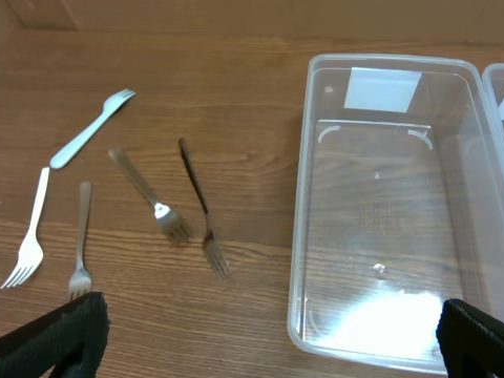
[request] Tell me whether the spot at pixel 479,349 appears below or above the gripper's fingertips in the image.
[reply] below
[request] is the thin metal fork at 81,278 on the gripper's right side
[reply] no
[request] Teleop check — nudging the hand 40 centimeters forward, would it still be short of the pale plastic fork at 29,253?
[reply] no
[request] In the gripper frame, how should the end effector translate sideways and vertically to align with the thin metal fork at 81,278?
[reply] 20.7 centimeters left, 17.2 centimeters down
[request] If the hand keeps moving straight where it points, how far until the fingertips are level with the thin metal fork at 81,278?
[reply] 21.2 centimeters
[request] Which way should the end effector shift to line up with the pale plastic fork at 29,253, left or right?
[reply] left
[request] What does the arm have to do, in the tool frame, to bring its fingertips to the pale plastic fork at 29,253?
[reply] 27.4 centimeters left, 15.8 centimeters down, 23.7 centimeters forward
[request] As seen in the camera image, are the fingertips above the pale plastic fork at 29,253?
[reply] no
